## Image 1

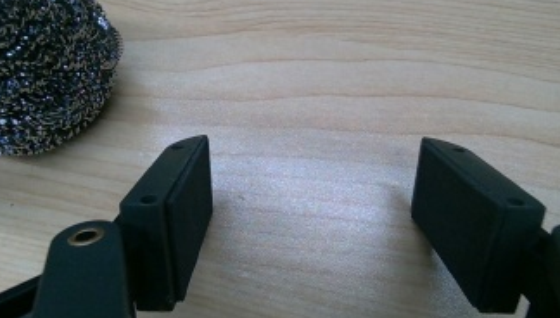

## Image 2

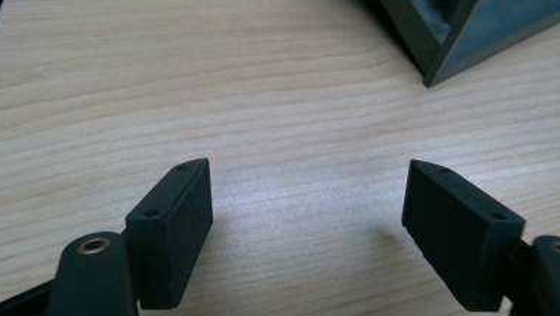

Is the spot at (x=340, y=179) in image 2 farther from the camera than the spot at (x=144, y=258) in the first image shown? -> yes
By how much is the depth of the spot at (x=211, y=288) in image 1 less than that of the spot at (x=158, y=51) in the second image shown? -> 5.3cm
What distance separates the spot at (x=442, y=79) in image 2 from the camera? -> 14.7cm
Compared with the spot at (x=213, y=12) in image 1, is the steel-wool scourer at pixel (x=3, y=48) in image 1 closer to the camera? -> yes
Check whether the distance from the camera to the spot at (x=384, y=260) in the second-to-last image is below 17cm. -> yes
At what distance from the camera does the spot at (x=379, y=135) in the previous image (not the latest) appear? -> 12.3cm
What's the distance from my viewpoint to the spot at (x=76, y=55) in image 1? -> 9.9cm
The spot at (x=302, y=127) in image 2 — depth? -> 13.4cm
